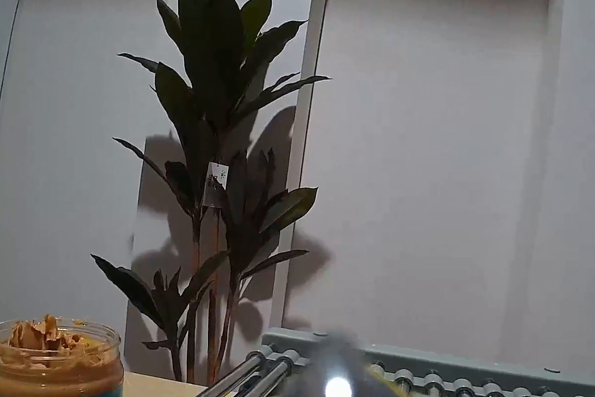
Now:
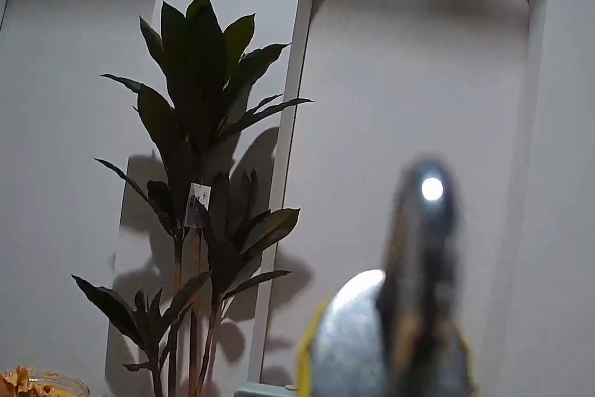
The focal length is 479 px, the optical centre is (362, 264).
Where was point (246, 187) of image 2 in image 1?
[264, 167]
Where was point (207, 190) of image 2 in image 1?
[224, 169]
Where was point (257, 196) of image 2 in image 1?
[274, 175]
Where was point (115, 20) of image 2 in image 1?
[131, 1]
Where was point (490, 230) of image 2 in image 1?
[509, 210]
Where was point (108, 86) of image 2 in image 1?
[125, 65]
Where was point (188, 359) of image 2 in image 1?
[207, 338]
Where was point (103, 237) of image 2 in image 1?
[121, 218]
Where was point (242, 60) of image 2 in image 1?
[259, 39]
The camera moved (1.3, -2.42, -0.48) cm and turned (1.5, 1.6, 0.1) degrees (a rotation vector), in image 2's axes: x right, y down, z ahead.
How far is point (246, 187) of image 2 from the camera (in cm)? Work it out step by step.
Same point in image 1: (264, 167)
Lens distortion: small
With the camera's turn undone = (264, 167) rotated by (-1.5, -1.6, -0.1) degrees = (250, 180)
Parallax in y = 180 - 187 = -7 px, too small to triangulate
Depth by eye ~ 143.2 cm
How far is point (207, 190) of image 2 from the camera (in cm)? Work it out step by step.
Same point in image 1: (224, 169)
Lens distortion: small
With the camera's turn undone = (224, 169) rotated by (-1.5, -1.6, -0.1) degrees = (210, 181)
Parallax in y = 181 - 190 = -9 px, too small to triangulate
Depth by eye ~ 137.8 cm
